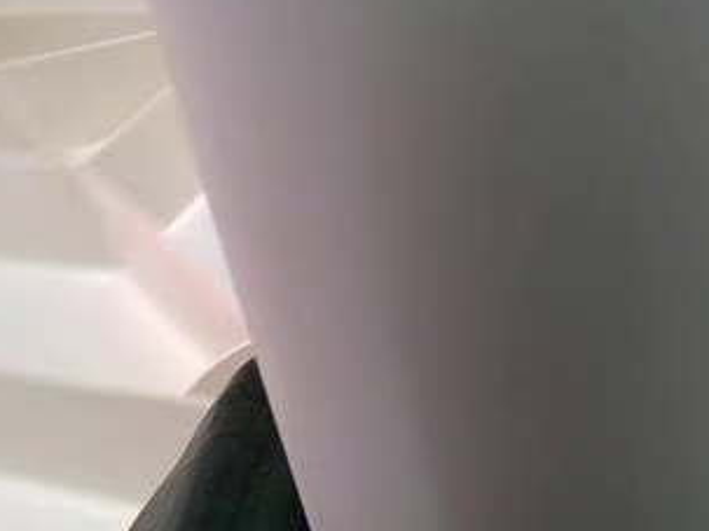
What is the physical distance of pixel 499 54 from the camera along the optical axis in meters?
0.05

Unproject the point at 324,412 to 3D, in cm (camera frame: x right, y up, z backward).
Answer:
(-0.2, -0.9, -5.6)

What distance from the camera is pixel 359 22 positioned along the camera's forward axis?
0.166 feet

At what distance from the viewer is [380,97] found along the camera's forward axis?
2.05 inches

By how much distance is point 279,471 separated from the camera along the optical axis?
67 millimetres

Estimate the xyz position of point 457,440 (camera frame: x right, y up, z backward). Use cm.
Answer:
(0.6, -1.0, -5.3)

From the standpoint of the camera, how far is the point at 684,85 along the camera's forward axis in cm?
4.9

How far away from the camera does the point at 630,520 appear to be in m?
0.05

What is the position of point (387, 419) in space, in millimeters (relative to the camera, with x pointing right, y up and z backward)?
(2, -9, -54)

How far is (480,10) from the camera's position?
4.8 centimetres

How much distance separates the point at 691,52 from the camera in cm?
4.8

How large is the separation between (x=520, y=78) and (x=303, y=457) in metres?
0.03

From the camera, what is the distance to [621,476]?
5.1cm
